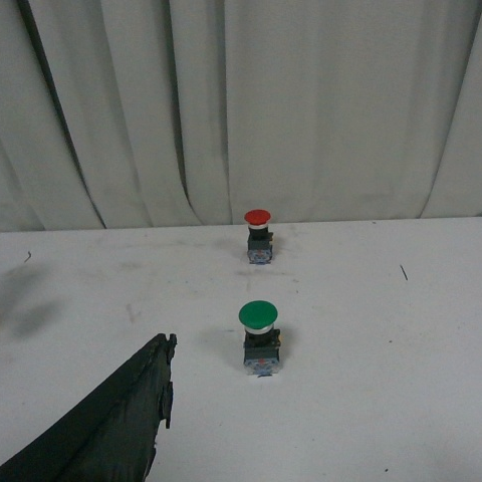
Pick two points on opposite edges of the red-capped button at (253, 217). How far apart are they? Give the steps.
Actual size: about 3.8 cm
Edges: (244, 217), (270, 217)
Apparent size = 270 - 244 = 26 px
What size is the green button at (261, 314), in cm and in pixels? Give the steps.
Actual size: about 3.7 cm
Edges: (239, 314), (276, 314)
Apparent size = 276 - 239 = 37 px
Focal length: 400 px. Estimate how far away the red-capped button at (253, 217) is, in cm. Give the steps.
Distance from the camera = focal length * actual size / apparent size = 400 * 3.8 / 26 = 58.5 cm
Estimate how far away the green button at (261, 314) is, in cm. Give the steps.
Distance from the camera = focal length * actual size / apparent size = 400 * 3.7 / 37 = 40.0 cm
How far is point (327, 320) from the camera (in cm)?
49.4
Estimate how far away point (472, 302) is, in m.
0.515
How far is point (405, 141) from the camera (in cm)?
61.8
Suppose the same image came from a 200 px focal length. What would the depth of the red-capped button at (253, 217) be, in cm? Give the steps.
Distance from the camera = focal length * actual size / apparent size = 200 * 3.8 / 26 = 29.2 cm
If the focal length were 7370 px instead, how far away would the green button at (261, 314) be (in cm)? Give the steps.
Distance from the camera = focal length * actual size / apparent size = 7370 * 3.7 / 37 = 737.0 cm
